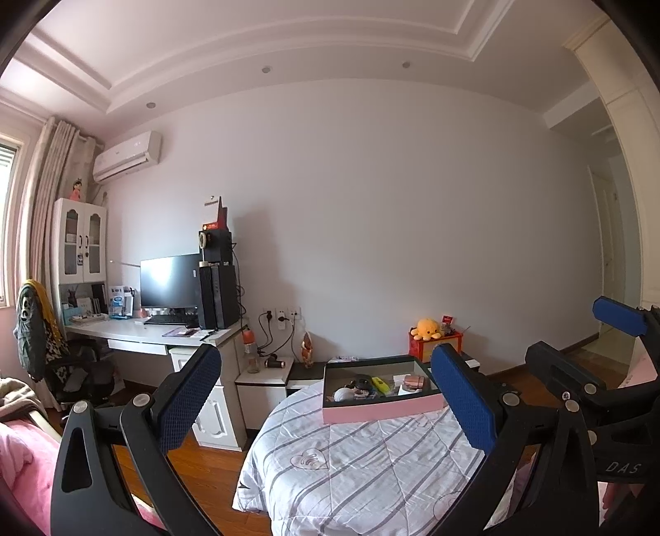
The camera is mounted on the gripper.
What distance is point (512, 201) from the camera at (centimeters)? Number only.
162.8

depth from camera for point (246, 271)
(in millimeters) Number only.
1660

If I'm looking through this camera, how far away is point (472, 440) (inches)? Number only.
2.5

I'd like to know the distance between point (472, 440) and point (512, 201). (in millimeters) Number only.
2273

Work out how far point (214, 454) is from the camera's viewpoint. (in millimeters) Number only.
1090

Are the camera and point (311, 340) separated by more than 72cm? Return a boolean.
true

